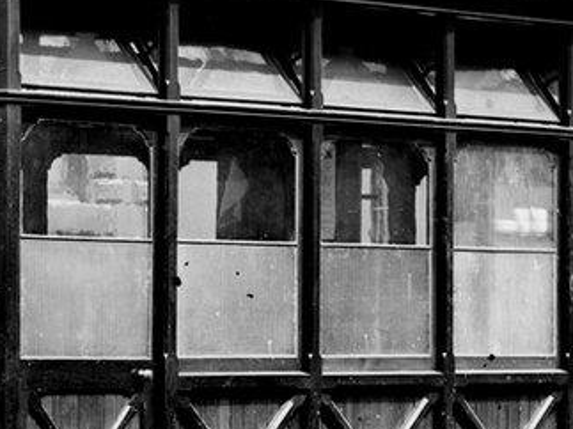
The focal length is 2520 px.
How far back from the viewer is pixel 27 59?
11330mm

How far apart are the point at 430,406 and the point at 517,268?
3.27 feet

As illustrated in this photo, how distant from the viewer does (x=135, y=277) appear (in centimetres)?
1175

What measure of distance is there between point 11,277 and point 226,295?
128cm

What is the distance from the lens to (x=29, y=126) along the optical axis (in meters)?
11.3

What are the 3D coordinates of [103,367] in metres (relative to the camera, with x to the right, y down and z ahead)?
(-0.84, 0.70, 11.55)

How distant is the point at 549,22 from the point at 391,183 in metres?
1.29

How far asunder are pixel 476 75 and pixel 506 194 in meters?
0.65

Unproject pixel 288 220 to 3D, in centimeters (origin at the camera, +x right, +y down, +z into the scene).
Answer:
(1, 3, 1237)

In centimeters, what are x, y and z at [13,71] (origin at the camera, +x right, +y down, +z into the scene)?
(-122, -64, 1120)

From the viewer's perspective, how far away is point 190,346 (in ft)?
39.1

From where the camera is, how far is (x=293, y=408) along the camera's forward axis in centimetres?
1224

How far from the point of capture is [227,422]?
1199 cm

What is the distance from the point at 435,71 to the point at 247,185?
135cm

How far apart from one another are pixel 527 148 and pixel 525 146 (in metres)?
0.02

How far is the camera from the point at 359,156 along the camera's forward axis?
12669 millimetres

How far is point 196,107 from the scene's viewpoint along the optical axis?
11830 millimetres

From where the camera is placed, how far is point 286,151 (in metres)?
12.3
